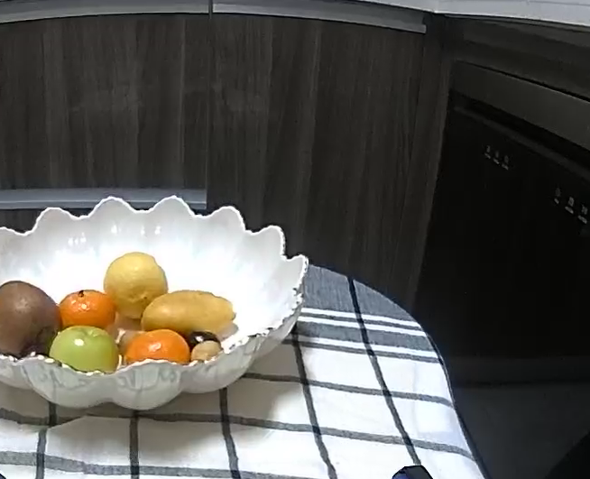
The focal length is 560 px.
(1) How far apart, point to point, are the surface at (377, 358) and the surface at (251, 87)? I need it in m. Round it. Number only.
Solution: 0.59
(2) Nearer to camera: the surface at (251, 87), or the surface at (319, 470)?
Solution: surface at (319, 470)
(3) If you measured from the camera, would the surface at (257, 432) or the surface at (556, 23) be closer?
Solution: surface at (257, 432)
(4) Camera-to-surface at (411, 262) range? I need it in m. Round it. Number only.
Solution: 1.05
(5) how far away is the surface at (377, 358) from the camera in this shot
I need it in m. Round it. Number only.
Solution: 0.45
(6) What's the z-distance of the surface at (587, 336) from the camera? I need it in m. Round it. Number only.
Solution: 0.53
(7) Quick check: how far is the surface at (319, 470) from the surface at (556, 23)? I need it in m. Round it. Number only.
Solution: 0.53
